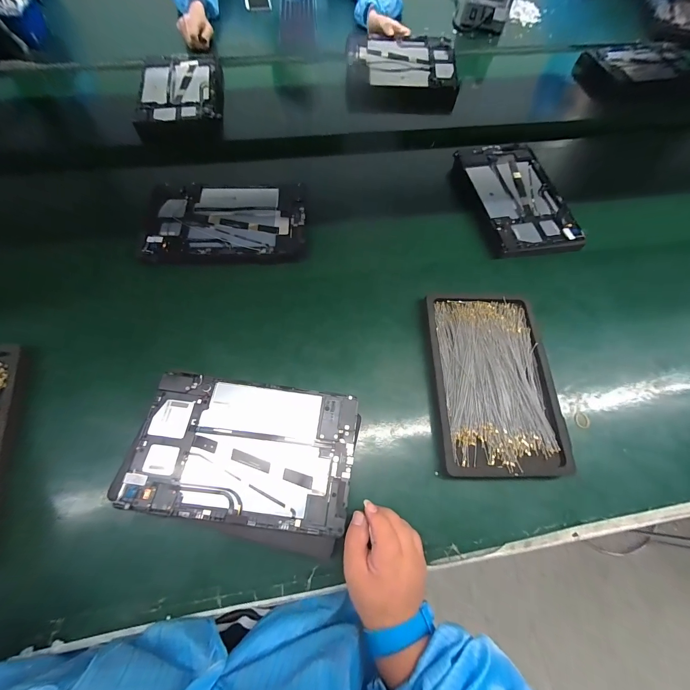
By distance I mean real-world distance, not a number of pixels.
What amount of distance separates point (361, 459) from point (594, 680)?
3.929 feet

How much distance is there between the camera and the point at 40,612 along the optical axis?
0.305 m

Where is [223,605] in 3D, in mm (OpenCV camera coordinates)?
(-123, 264, 316)

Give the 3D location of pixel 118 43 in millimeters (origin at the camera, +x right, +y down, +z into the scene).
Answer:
(-716, -954, 985)

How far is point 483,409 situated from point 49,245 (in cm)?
139.2

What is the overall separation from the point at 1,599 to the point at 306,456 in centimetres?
32.3

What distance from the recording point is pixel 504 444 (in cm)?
36.8

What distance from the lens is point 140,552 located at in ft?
1.125

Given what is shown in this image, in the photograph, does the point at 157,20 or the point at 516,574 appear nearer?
the point at 516,574

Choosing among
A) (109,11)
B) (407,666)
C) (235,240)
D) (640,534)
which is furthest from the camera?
(640,534)

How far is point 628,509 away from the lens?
36.9 centimetres

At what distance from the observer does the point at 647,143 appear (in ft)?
3.507

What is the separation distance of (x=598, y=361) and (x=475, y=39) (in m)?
0.888

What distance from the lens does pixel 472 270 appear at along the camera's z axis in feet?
1.729

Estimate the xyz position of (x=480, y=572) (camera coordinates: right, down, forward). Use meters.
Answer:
(0.415, 0.700, 0.957)

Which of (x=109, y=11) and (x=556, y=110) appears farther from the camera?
(x=556, y=110)

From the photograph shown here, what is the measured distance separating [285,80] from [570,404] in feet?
4.326

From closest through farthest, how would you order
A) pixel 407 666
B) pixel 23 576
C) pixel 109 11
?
pixel 407 666
pixel 23 576
pixel 109 11

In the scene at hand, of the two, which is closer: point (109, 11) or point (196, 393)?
point (196, 393)

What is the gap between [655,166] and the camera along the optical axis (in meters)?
1.052

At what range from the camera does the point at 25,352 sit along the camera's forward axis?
383 mm

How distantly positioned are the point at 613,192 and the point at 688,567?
1.250 m

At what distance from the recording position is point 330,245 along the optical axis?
0.506 meters
